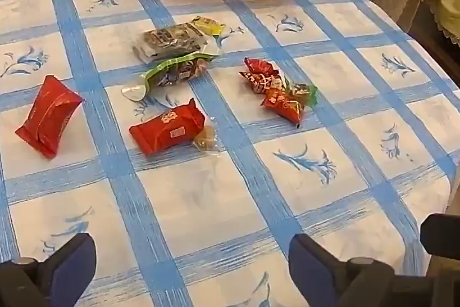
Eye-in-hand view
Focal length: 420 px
Input: Figure out the length of the red packet at column 47, row 115.
Output: 0.065 metres
Input: What distance separates the green-edged packet at column 180, row 68 from the camera?
Output: 0.430 metres
Input: Report the depth value at the red packet at column 47, row 115.
Output: 0.353 metres
